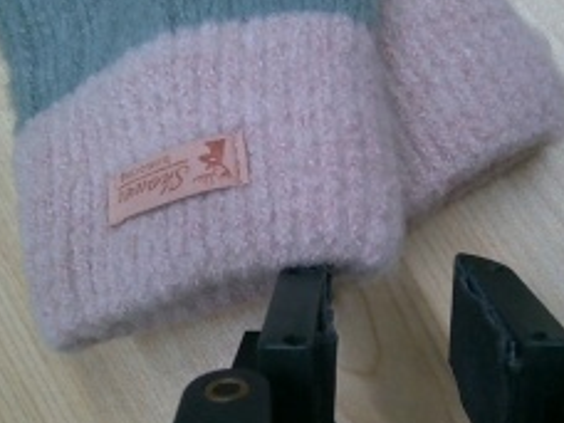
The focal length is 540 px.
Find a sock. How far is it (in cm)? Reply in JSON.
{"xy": [213, 58], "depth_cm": 10.9}
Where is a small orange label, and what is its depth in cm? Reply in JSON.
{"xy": [201, 166], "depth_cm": 10.4}
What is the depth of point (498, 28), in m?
0.114
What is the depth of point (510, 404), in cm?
7.2
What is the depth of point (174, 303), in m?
0.109
